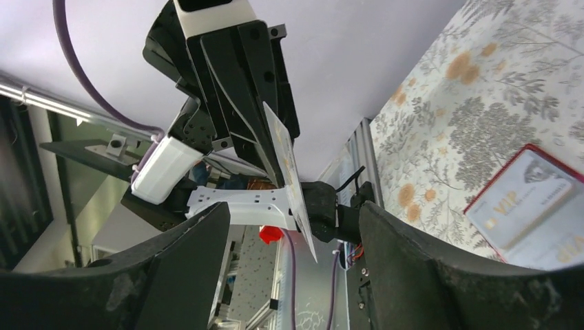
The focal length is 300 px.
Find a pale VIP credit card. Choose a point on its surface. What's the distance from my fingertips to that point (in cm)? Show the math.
Where the fingertips would meet: pixel (293, 205), depth ≈ 14.9 cm
Pale VIP credit card: pixel (532, 188), depth ≈ 29.3 cm
Ahead = object depth - fingertip depth = 29.3 - 14.9 = 14.4 cm
Right of the fingertips ≈ 23.7 cm
Down from the fingertips ≈ 0.2 cm
Straight-line distance = √(ahead² + right² + down²) = √(14.4² + 23.7² + 0.2²) = 27.7 cm
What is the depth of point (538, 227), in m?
0.272
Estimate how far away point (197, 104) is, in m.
0.341
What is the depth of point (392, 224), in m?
0.106
